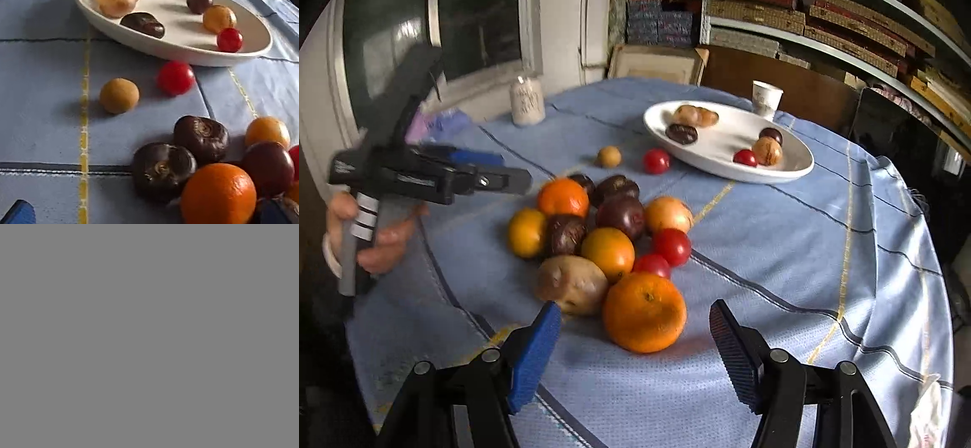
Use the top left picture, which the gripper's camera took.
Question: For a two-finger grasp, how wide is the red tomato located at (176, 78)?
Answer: 3.3cm

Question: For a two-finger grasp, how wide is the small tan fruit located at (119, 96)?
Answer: 3.1cm

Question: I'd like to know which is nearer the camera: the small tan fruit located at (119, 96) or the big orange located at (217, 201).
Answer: The big orange

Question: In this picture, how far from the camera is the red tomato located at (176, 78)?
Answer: 23.3cm

